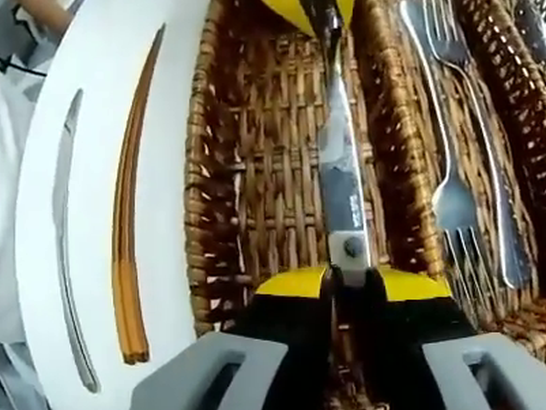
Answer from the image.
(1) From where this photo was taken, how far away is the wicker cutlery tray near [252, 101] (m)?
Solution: roughly 0.155 m
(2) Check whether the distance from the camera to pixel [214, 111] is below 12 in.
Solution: yes
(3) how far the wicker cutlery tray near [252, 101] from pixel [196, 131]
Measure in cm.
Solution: roughly 5.4 cm
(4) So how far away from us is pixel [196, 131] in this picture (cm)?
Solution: roughly 11.3 cm
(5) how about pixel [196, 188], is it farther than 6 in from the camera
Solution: no
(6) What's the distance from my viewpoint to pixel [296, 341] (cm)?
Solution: roughly 7.2 cm
